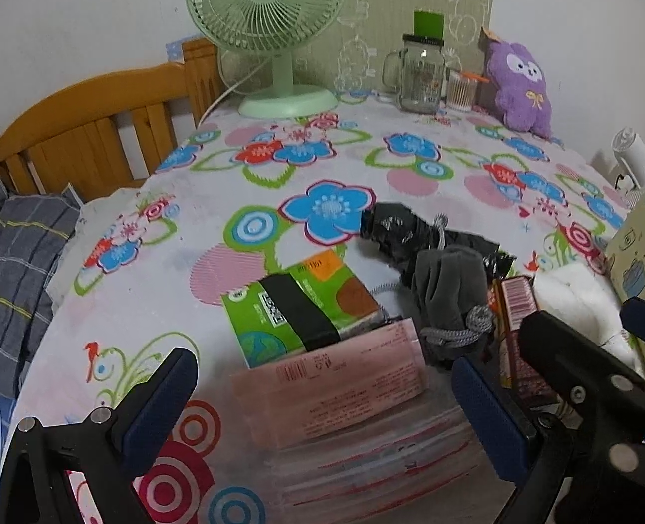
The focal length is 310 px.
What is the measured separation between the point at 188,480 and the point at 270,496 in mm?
41

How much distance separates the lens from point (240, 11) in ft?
0.939

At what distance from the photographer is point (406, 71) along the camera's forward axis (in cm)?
42.4

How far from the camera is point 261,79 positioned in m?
0.545

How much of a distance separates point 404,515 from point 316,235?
19.6cm

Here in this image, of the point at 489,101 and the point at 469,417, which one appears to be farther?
the point at 489,101

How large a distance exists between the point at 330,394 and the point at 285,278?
69mm

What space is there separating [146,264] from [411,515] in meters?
0.240

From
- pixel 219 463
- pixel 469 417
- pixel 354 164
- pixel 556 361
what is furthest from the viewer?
pixel 354 164

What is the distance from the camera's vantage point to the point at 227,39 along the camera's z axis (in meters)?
0.327

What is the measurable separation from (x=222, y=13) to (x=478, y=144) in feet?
1.315

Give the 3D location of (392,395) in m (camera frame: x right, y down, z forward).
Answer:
(0.035, 0.066, 0.139)

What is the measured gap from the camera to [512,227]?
24.5cm

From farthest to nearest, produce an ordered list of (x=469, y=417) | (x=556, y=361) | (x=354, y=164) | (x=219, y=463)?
(x=354, y=164), (x=219, y=463), (x=469, y=417), (x=556, y=361)

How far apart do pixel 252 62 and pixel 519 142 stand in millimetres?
527

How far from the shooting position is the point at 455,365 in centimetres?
10.5

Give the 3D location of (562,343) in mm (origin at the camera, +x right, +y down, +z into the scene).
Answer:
(74, 25, 70)

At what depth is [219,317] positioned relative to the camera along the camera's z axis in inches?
7.13

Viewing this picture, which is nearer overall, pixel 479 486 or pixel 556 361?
pixel 556 361

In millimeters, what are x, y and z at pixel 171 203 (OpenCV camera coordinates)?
(-149, -58, 274)

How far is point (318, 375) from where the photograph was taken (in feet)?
0.437

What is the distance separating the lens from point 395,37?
48.5 cm

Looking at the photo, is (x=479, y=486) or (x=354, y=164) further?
(x=354, y=164)
